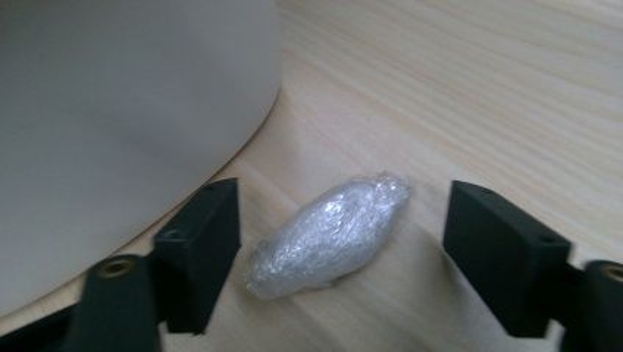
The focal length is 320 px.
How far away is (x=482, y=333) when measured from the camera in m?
0.096

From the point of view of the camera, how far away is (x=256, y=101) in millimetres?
127

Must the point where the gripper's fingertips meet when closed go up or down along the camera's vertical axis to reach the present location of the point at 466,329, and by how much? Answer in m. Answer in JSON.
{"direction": "down", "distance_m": 0.040}

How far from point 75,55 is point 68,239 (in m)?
0.058

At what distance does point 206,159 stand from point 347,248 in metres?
0.061

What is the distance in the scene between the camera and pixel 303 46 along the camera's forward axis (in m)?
0.168

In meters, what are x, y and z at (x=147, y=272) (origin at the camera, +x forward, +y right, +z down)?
(0.061, -0.031, 0.019)

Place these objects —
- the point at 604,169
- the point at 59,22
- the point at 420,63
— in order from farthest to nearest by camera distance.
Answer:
the point at 420,63 → the point at 604,169 → the point at 59,22

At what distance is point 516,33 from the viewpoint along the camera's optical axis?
6.43 inches

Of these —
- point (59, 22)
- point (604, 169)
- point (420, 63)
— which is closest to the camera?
point (59, 22)

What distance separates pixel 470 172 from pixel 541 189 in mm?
25

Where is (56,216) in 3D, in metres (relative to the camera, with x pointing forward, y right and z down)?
(0.087, -0.070, 0.011)

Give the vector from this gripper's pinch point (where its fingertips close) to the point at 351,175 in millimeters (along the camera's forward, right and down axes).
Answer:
(14, 7, -7)

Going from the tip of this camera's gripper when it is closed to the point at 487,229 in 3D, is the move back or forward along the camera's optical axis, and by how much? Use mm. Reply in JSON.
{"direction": "back", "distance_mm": 38}

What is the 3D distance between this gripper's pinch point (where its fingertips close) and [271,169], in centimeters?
3.2

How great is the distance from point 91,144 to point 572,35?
0.212 metres

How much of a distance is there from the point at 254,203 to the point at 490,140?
0.099 metres

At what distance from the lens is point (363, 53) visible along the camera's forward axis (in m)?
0.162

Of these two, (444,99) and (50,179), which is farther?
(444,99)

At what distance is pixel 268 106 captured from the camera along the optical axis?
0.449 ft

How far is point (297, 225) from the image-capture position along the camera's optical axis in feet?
0.338

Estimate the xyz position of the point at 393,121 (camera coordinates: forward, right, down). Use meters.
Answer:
(0.139, 0.036, -0.024)

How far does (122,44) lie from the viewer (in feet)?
0.235

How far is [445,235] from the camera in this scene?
0.105 m

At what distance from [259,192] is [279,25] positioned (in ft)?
0.344

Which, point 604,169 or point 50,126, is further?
point 604,169

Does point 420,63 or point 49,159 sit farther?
point 420,63
